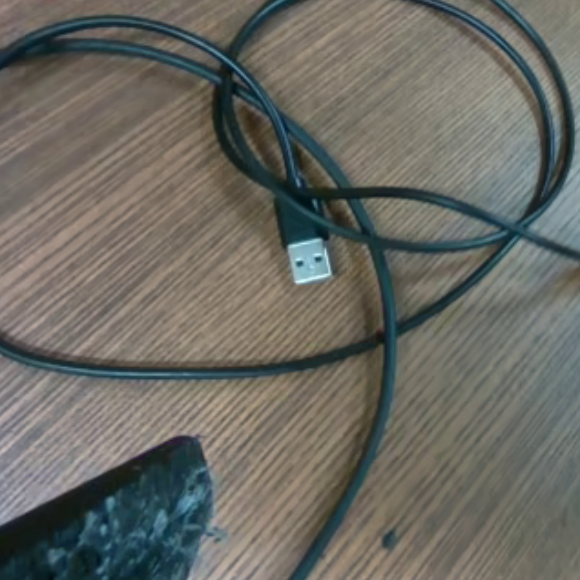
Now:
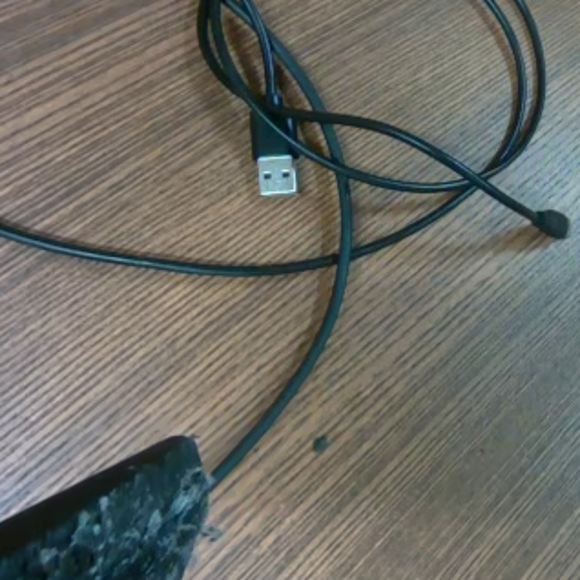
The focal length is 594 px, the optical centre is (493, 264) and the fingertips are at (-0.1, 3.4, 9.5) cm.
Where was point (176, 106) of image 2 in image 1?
[199, 205]
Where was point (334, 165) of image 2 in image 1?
[366, 238]
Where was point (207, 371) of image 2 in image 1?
[262, 477]
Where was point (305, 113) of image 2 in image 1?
[329, 192]
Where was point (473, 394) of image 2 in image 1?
[544, 461]
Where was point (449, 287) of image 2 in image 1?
[503, 348]
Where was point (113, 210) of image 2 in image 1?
[149, 323]
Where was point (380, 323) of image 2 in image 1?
[436, 399]
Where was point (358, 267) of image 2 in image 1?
[405, 342]
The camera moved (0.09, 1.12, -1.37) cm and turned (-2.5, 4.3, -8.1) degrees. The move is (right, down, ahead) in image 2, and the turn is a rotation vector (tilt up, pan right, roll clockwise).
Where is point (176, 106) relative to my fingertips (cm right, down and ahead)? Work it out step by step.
Match in image 1: (199, 205)
Lens distortion: small
With the camera's turn undone = (199, 205) rotated by (2.5, -4.3, 8.1) degrees = (153, 130)
Disparity in y = 130 − 106 = 24 px
Pixels from centre = 130 − 264 = -134 px
Depth = (focal length × move down − pixels from centre × move ahead) / disparity = (594 × 1.12 − (-134) × (-1.37)) / 24 = (665.28 − 183.58) / 24 = 481.7 / 24 = 20.1 cm
Right of the camera ≈ -10.9 cm
Down from the camera ≈ -5.4 cm
Offset = (right, down, depth) − fingertips = (-10.9, -5.4, 20.1) − (-0.1, 3.4, 9.5) = (-10.8, -8.8, 10.6) cm
Between the fingers? no
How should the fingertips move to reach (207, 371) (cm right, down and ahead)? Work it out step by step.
Match in image 1: (262, 477)
Lens distortion: small
With the camera's turn undone = (262, 477) rotated by (2.5, -4.3, 8.1) degrees = (186, 417)
Disparity in y = 417 − 371 = 46 px
Pixels from centre = 417 − 264 = 153 px
Depth = (focal length × move down − pixels from centre × move ahead) / disparity = (594 × 1.12 − 153 × (-1.37)) / 46 = (665.28 − (-209.61)) / 46 = 874.89 / 46 = 19.0 cm
Right of the camera = (x − centre x) × depth / focal length = (207 − 493) × 19.0 / 594 = -9.1 cm
Down from the camera = (y − centre y) × depth / focal length = (371 − 264) × 19.0 / 594 = 3.4 cm
Offset = (right, down, depth) − fingertips = (-9.1, 3.4, 19.0) − (-0.1, 3.4, 9.5) = (-9.0, 0.0, 9.5) cm
Between the fingers? no
